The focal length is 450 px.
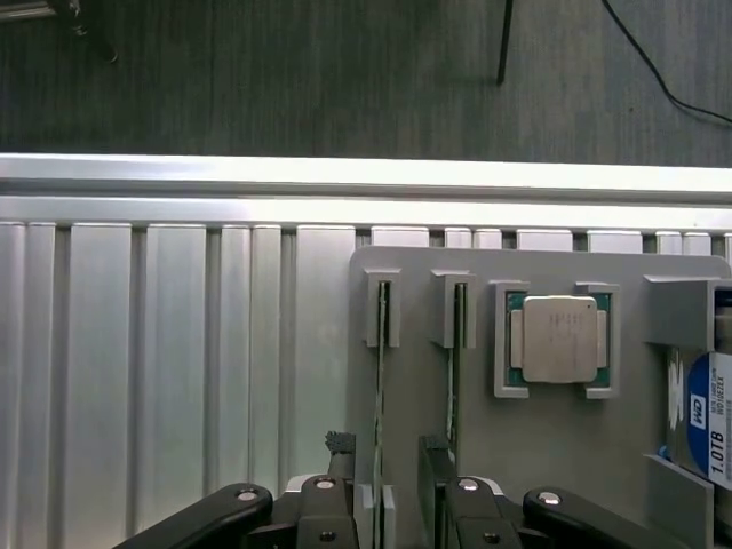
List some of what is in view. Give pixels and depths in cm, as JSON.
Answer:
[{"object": "grey holder", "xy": [550, 458], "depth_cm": 23.4}, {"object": "silver CPU", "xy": [557, 339], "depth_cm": 22.3}, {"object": "hard drive", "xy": [707, 418], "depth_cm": 20.7}]

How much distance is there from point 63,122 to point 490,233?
117.5 centimetres

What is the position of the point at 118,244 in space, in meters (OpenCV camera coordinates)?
(-0.131, -0.019, 0.238)

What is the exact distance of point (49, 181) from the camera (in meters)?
0.238

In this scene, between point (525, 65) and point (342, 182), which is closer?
point (342, 182)

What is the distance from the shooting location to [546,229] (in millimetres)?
249

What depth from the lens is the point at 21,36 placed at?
3.472 feet

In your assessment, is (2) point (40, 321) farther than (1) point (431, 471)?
Yes

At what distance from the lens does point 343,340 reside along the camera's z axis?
9.39 inches

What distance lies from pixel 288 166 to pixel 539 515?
20.2cm

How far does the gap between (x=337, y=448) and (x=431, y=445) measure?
0.027 metres

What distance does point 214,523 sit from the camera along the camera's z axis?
0.274ft

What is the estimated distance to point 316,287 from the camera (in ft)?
0.789

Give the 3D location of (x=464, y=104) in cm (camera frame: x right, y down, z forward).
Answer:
(24.7, -43.4, 111.0)

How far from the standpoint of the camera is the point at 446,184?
0.808 ft

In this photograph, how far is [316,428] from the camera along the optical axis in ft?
0.777

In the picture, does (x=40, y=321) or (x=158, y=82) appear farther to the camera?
(x=158, y=82)

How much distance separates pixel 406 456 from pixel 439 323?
0.236 feet
